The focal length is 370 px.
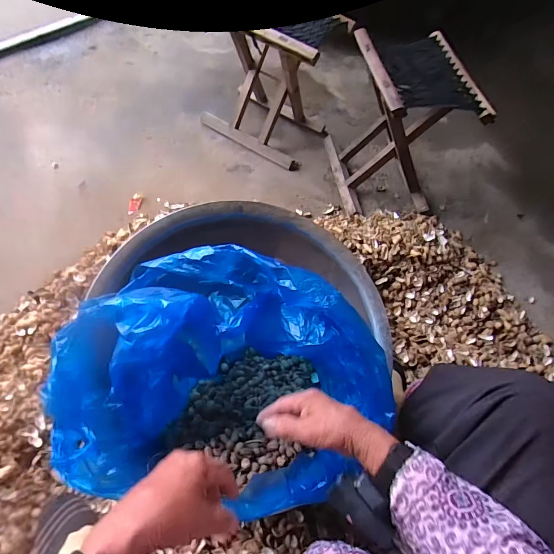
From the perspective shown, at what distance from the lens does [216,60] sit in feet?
4.288

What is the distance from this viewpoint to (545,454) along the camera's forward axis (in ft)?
1.140

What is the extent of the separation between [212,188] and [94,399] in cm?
65.9

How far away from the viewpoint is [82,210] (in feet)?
2.991

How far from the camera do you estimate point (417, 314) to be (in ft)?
2.680

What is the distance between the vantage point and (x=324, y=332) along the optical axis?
1.536ft

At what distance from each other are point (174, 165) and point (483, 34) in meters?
1.434

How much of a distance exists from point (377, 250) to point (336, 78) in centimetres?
78.1

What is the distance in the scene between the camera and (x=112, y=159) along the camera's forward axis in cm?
99.6

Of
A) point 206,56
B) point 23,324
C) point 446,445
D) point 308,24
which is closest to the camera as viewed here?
point 446,445

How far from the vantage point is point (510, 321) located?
826 mm

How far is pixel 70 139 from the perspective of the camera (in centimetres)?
100.4

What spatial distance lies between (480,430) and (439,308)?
465mm

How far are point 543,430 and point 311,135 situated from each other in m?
0.976

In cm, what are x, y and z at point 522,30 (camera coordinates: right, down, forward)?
(91.6, -92.2, 140.1)

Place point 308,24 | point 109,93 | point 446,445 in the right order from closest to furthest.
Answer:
1. point 446,445
2. point 308,24
3. point 109,93

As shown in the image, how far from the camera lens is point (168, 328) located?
41.5 cm

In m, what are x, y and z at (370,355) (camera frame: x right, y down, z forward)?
(0.112, 0.094, 0.450)

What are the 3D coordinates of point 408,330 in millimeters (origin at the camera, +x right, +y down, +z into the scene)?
(284, 116, 805)

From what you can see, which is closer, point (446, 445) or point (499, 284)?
point (446, 445)

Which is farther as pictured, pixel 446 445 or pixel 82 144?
pixel 82 144

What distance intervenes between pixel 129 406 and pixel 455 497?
1.203 ft

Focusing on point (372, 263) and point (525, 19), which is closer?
point (372, 263)
